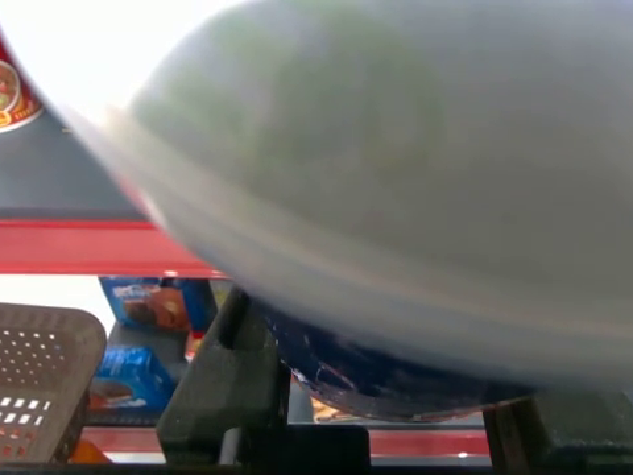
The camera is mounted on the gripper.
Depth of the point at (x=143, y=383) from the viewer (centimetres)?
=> 60.6 cm
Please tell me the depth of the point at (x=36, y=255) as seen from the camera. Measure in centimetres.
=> 30.4 cm
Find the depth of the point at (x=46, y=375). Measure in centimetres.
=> 31.9 cm
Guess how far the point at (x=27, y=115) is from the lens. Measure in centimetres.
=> 36.3 cm
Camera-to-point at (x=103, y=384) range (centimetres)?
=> 60.9 cm
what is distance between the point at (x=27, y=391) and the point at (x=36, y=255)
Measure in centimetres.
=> 10.6 cm
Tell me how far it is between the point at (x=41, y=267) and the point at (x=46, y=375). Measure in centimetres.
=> 7.8 cm
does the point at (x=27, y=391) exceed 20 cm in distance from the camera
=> yep
